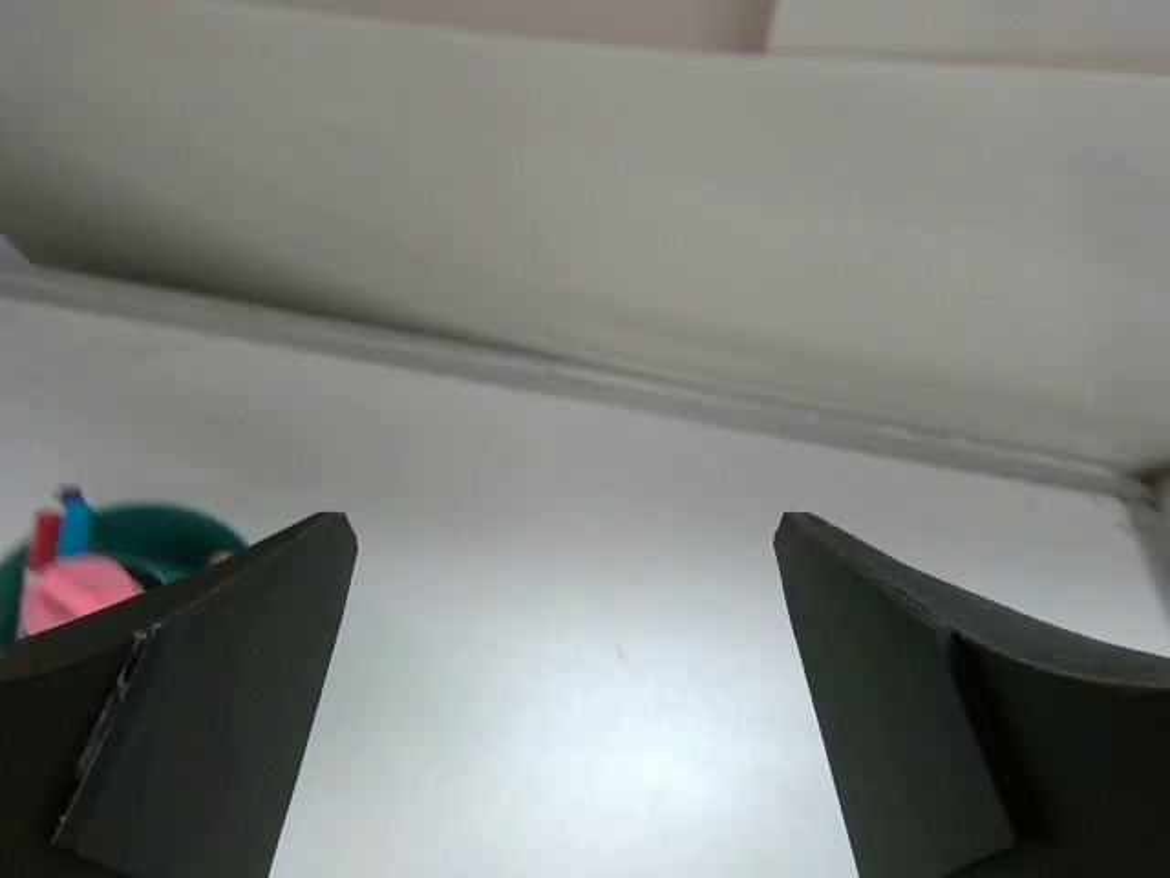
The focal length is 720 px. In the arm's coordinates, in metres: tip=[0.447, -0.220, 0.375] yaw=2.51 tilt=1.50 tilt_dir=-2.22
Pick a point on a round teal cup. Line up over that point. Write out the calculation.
Round teal cup: at (159, 540)
Spot straight below the gripper: (452, 799)
Gap right in the picture ≈ -0.188 m
Gap up in the picture ≈ 0.120 m
Picture right, in the arm's axes = (cos(yaw), sin(yaw)) = (cos(2.51), sin(2.51)) = (-0.807, 0.590)
Picture up, in the arm's axes = (-sin(yaw), cos(yaw)) = (-0.590, -0.807)
Move = gap right · picture right + gap up · picture up = -0.188 · (-0.807, 0.590) + 0.120 · (-0.590, -0.807) = (0.081, -0.208) m
New position = tip + move = (0.447, -0.220) + (0.081, -0.208) = (0.528, -0.428) m
Length of the move = √(0.081² + (-0.208)²) = 0.223 m
Lined up before the move (within 0.02 m)? 0.223 ≥ 0.02, so no
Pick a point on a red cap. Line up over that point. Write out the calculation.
Red cap: at (42, 547)
Spot straight below the gripper: (452, 799)
Gap right in the picture ≈ -0.224 m
Gap up in the picture ≈ 0.090 m
Picture right, in the arm's axes = (cos(yaw), sin(yaw)) = (cos(2.51), sin(2.51)) = (-0.807, 0.590)
Picture up, in the arm's axes = (-sin(yaw), cos(yaw)) = (-0.590, -0.807)
Move = gap right · picture right + gap up · picture up = -0.224 · (-0.807, 0.590) + 0.090 · (-0.590, -0.807) = (0.128, -0.205) m
New position = tip + move = (0.447, -0.220) + (0.128, -0.205) = (0.575, -0.425) m
Length of the move = √(0.128² + (-0.205)²) = 0.242 m
Lined up before the move (within 0.02 m)? 0.242 ≥ 0.02, so no
